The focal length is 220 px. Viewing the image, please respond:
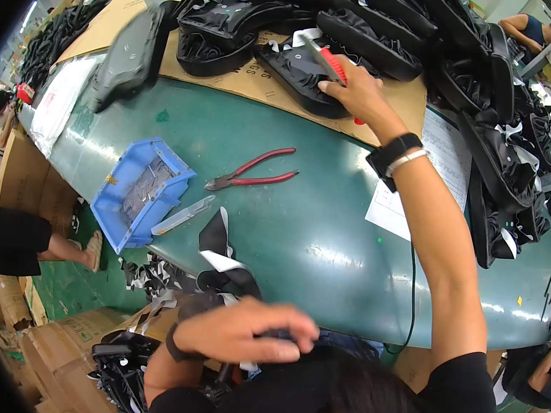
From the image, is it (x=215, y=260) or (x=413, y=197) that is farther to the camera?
(x=215, y=260)

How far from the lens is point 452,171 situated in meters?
0.341

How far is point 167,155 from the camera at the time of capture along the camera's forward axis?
0.333 meters

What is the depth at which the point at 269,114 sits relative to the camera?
37.0cm

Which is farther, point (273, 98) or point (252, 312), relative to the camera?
point (273, 98)

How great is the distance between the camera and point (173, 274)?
2.808 feet

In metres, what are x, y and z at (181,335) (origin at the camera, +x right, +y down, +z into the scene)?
(-0.105, 0.138, 0.194)

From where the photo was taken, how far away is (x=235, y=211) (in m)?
0.353

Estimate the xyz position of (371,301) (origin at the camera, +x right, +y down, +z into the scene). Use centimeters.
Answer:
(15.8, 16.3, 32.3)

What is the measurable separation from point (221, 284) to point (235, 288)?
2.3 cm

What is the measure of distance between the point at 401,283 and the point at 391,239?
0.086 m

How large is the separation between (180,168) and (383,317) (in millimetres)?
425

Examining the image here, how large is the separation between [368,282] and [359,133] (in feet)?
0.840

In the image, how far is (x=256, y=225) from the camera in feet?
1.138

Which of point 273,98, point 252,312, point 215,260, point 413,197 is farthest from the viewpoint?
point 273,98

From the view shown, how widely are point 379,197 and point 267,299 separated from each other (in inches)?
9.82

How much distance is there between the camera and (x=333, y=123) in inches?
13.82

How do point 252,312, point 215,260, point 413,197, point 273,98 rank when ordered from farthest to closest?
point 273,98
point 215,260
point 413,197
point 252,312

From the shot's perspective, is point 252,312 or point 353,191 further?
point 353,191

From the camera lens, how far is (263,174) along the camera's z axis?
35.6 cm

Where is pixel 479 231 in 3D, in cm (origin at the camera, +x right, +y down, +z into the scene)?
(39.7, 5.1, 29.3)

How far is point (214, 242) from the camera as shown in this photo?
0.328 meters

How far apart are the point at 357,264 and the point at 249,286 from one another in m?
0.174
